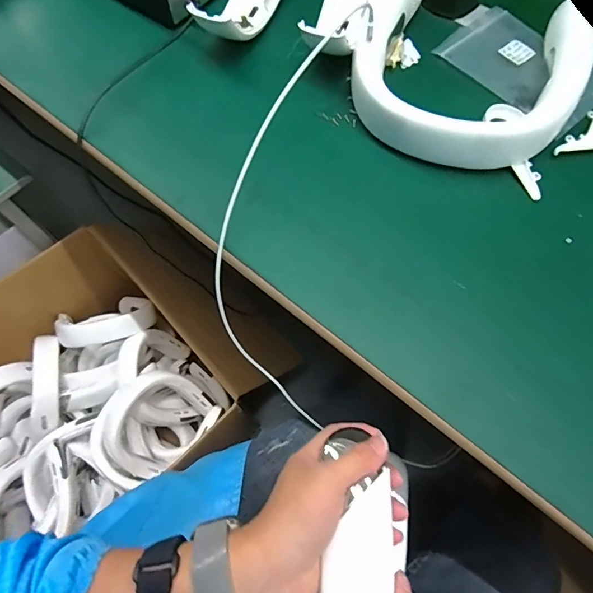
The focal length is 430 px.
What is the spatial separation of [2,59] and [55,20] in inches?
2.79

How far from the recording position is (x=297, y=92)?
38.7 cm

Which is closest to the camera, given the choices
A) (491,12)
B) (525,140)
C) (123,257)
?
(525,140)

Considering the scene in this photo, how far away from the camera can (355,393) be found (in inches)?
24.09

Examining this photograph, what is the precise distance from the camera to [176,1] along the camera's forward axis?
43.0cm

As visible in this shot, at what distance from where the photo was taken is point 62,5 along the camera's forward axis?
0.472 metres

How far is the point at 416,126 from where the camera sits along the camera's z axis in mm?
333

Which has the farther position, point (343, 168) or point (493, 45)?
point (493, 45)

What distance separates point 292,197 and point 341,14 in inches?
8.82

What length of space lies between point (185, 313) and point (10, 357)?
0.344 metres

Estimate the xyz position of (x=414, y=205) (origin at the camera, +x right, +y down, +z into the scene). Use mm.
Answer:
(102, -78, 365)

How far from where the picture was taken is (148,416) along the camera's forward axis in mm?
806

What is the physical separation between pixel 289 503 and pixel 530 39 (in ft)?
1.563

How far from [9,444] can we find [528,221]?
969 millimetres

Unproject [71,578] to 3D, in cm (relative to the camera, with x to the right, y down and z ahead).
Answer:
(-14.0, 17.6, 26.7)

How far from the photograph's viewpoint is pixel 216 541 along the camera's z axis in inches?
11.04

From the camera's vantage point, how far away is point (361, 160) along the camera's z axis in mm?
371

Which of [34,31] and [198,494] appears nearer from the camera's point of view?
[198,494]

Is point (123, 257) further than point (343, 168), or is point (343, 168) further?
point (123, 257)

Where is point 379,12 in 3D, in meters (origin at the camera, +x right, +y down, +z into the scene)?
(0.074, -0.253, 0.379)

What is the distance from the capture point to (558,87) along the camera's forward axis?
33.4 cm

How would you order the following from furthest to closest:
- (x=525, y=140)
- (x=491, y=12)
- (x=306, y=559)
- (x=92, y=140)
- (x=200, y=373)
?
1. (x=200, y=373)
2. (x=491, y=12)
3. (x=92, y=140)
4. (x=525, y=140)
5. (x=306, y=559)

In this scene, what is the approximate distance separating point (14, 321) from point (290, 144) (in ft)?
2.394
